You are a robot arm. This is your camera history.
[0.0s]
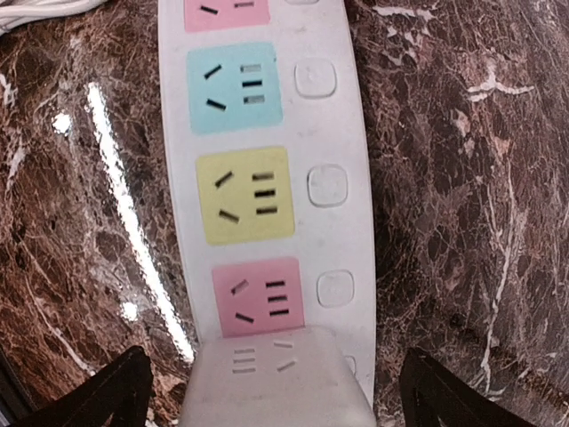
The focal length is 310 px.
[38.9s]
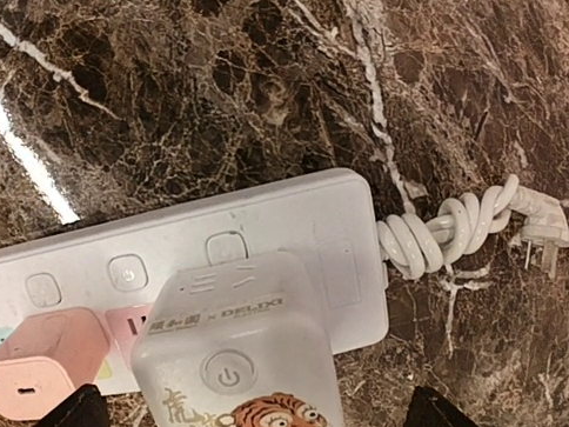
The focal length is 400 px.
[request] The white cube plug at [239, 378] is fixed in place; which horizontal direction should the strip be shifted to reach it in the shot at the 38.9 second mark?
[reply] right
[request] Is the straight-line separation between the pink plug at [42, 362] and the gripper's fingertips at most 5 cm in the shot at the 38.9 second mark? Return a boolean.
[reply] False
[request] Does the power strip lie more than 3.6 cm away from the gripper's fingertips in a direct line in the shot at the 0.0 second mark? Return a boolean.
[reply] True
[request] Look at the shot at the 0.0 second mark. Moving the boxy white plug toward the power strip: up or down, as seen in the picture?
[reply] up
